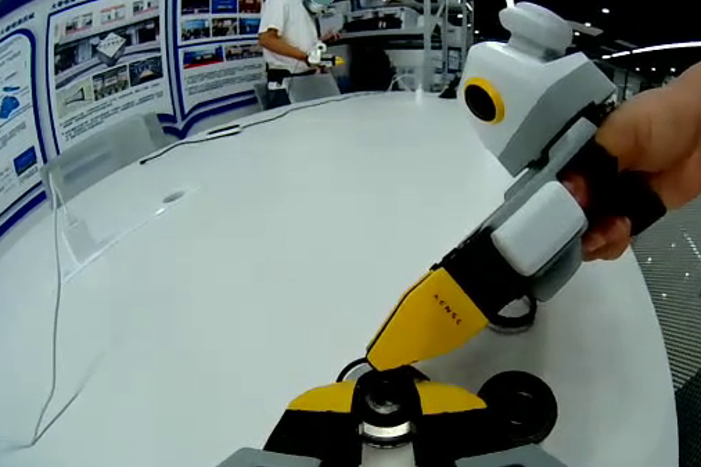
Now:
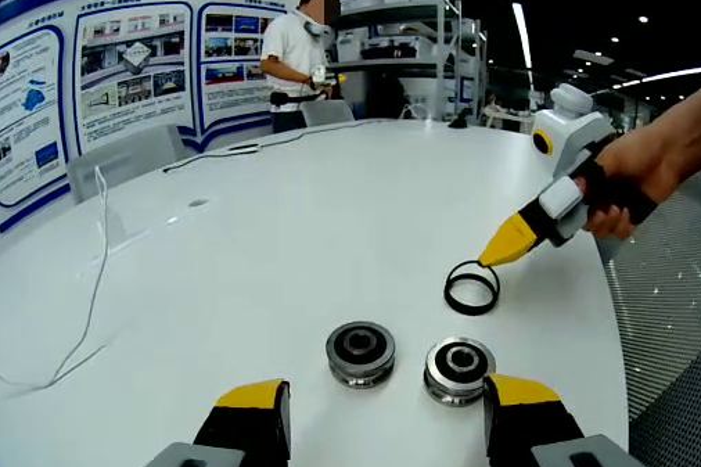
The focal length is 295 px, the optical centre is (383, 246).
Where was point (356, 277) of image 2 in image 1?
[365, 287]
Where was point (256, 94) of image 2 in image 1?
[238, 74]
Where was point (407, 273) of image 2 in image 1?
hidden
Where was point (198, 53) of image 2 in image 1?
[175, 37]
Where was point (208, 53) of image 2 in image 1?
[185, 36]
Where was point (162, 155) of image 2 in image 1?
[141, 146]
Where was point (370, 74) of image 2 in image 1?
[353, 47]
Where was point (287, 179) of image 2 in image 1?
[272, 162]
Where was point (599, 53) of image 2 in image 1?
[588, 23]
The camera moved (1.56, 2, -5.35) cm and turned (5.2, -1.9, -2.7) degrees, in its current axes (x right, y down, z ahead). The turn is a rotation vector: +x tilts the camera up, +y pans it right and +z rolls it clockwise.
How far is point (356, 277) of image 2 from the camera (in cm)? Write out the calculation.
In image 1: (365, 287)
Lens distortion: small
With the camera's turn undone = (365, 287) rotated by (-5.2, 1.9, 2.7) degrees = (372, 314)
Shift in y = 314 - 277 = 37 px
Pixels from centre = 314 - 246 = 68 px
Depth = (focal length × move down - pixels from centre × move ahead) / shift = (295 × 2 - 68 × (-5.35)) / 37 = (590 - (-363.8)) / 37 = 953.8 / 37 = 25.8 cm
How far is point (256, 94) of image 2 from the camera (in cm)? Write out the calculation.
In image 1: (238, 74)
Lens distortion: too large to triangulate
Estimated depth ≈ 215.9 cm
